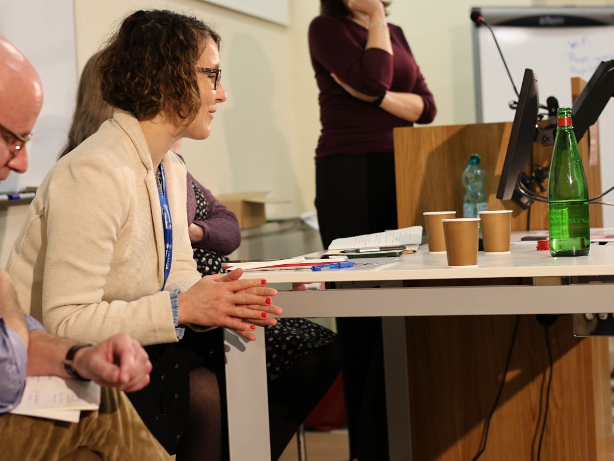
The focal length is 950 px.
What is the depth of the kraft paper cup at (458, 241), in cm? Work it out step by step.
Opposite edges: (460, 218), (460, 266)
True size ~ 8.4 cm
Size in pixels = 266 - 218 = 48 px
Depth = focal length * true size / size in pixels = 950 * 8.4 / 48 = 166.2 cm
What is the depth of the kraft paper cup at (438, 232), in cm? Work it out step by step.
Opposite edges: (439, 211), (439, 252)
True size ~ 8.6 cm
Size in pixels = 252 - 211 = 41 px
Depth = focal length * true size / size in pixels = 950 * 8.6 / 41 = 199.3 cm
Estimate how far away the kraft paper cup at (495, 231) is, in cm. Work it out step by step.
Opposite edges: (495, 210), (495, 253)
True size ~ 8.5 cm
Size in pixels = 253 - 210 = 43 px
Depth = focal length * true size / size in pixels = 950 * 8.5 / 43 = 187.8 cm
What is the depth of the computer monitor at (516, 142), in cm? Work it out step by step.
Opposite edges: (532, 71), (503, 200)
True size ~ 29.7 cm
Size in pixels = sqrt((532 - 503)**2 + (200 - 71)**2) = 132 px
Depth = focal length * true size / size in pixels = 950 * 29.7 / 132 = 213.8 cm
